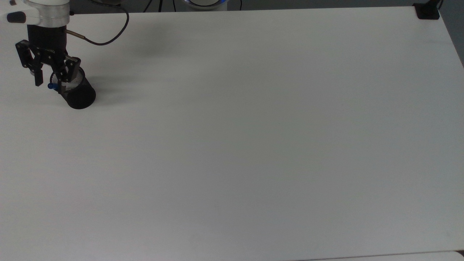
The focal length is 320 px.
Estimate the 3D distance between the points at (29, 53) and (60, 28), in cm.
11.4
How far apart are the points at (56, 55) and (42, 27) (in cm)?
6.7
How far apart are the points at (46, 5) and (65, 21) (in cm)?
4.9
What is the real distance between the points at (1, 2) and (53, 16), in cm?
9.2
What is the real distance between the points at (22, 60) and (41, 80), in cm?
6.4
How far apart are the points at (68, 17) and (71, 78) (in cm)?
13.9
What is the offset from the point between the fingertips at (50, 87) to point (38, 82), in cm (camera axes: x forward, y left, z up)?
-1.1, 2.3, 1.1
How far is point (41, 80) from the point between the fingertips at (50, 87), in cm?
2.8
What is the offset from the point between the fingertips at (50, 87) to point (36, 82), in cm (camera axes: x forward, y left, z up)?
-1.7, 2.4, 1.2
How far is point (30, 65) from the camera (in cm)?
75.2
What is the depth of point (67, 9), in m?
0.666
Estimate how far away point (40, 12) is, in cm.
63.1
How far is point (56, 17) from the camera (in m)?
0.650
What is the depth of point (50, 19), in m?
0.645
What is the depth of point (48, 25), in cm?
65.2
